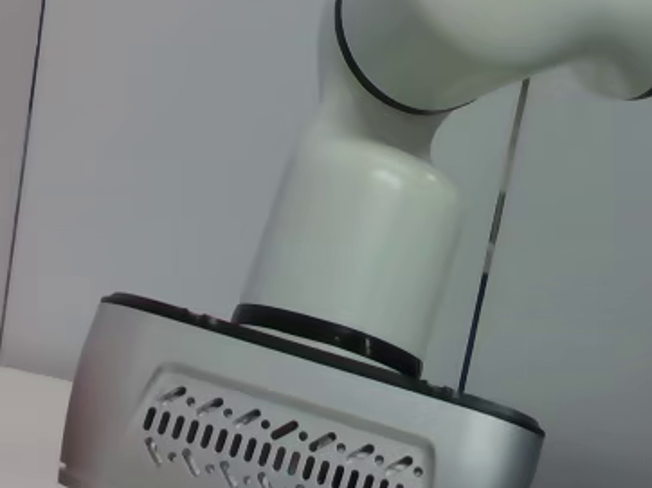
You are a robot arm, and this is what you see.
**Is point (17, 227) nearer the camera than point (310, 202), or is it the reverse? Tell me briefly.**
Point (310, 202) is closest.

